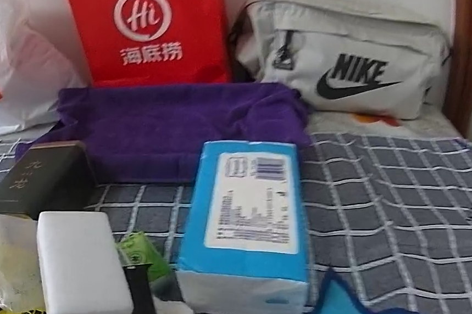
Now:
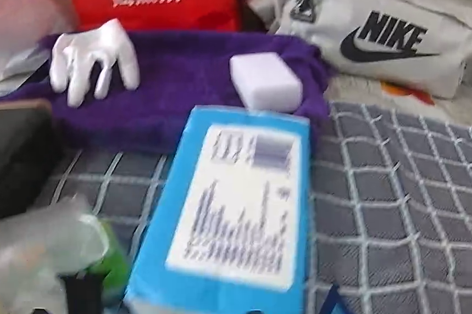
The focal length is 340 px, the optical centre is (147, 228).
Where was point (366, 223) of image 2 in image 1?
[349, 219]
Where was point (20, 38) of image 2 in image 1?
[42, 91]
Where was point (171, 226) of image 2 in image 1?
[203, 222]
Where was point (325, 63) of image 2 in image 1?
[304, 103]
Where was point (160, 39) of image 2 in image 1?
[168, 92]
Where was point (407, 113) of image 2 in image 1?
[376, 135]
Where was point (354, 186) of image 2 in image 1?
[335, 194]
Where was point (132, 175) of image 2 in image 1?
[157, 201]
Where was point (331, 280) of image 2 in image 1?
[326, 263]
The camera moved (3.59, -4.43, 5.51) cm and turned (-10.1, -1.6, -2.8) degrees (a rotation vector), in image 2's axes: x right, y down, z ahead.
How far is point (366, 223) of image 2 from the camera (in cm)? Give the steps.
Match in image 1: (349, 219)
Lens distortion: too large to triangulate
Depth by eye ≈ 22.2 cm
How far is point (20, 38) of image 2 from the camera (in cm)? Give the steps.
Match in image 1: (42, 91)
Lens distortion: too large to triangulate
Depth by eye ≈ 40.5 cm
